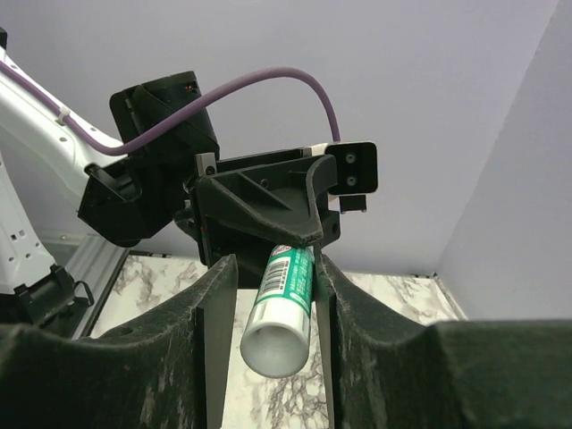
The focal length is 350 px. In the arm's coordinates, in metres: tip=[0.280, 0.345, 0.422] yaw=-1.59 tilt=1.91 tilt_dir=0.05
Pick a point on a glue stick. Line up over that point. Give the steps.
Glue stick: at (274, 344)
Going straight down, the gripper lands at: (275, 262)
Offset right in the image ≈ 0.000 m
Offset up in the image ≈ -0.048 m
Image right, in the arm's axes = (cos(yaw), sin(yaw)) = (cos(-1.59), sin(-1.59)) = (-0.019, -1.000)
Image up, in the arm's axes = (-sin(yaw), cos(yaw)) = (1.000, -0.019)
Move = offset right × image right + offset up × image up = 0.000 × (-0.019, -1.000) + (-0.048) × (1.000, -0.019) = (-0.048, 0.001) m
Target = tip + move = (0.280, 0.345) + (-0.048, 0.001) = (0.232, 0.346) m
Distance to move = √((-0.048)² + 0.001²) = 0.048 m
Lined up before the move (within 0.02 m)? 0.048 ≥ 0.02, so no
